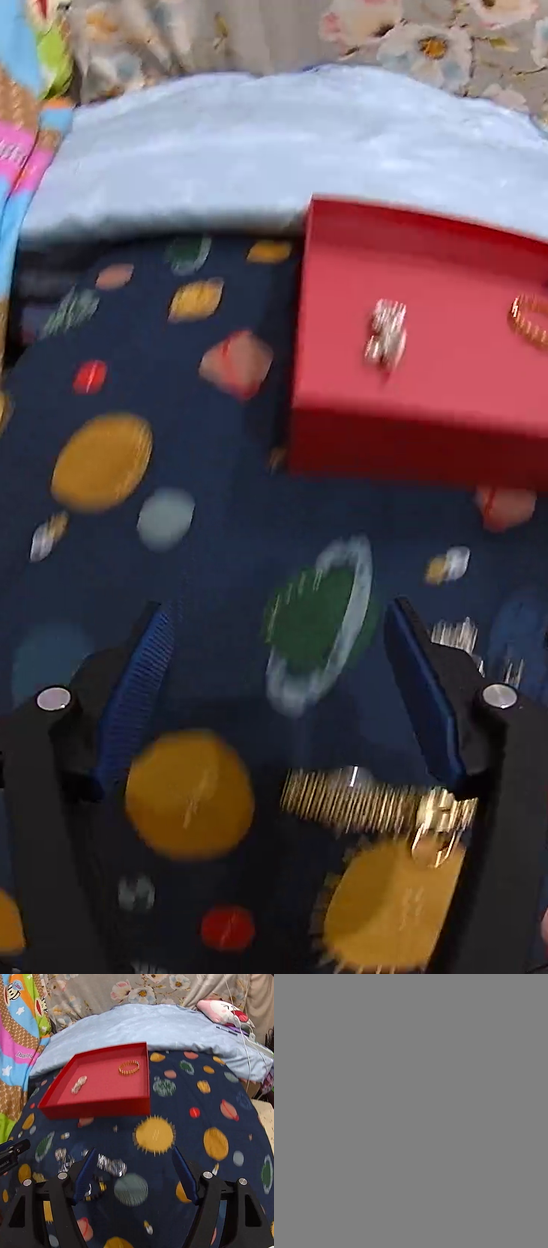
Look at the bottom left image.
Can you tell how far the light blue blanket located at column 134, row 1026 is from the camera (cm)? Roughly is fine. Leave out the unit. 54
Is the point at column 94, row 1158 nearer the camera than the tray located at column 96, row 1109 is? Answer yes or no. Yes
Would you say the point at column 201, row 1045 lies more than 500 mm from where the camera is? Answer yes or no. No
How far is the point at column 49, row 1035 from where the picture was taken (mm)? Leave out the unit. 671
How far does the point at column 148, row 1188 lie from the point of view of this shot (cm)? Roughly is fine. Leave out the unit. 16
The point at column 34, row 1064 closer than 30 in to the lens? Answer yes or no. Yes
